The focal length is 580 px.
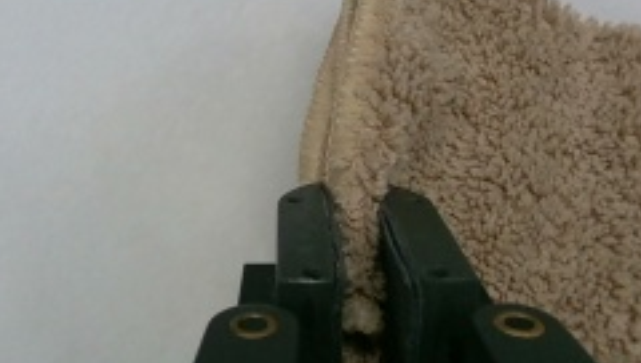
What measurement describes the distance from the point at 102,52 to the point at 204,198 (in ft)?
0.230

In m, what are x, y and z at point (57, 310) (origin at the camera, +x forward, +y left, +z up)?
(0.147, 0.068, -0.034)

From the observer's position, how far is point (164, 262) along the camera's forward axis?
0.153m

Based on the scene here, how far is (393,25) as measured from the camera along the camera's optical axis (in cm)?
12.4

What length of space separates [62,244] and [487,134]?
11.5cm

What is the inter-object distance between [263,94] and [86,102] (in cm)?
5.7

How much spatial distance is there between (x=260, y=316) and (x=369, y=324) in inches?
0.85

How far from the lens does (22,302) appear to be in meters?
0.149

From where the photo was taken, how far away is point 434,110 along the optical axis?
0.409 feet

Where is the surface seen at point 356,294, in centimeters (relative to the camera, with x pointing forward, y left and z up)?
(8.7, -0.5, -1.7)

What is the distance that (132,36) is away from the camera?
0.195 m

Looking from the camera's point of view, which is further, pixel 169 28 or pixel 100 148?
pixel 169 28

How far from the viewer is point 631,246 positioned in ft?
0.396

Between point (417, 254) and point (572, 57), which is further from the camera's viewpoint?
point (572, 57)

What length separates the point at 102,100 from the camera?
0.182m

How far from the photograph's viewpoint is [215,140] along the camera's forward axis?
0.172 metres

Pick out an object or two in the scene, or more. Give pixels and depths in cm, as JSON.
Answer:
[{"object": "towel", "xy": [588, 166], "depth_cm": 13.4}]

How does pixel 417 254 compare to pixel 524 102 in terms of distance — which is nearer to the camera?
pixel 417 254
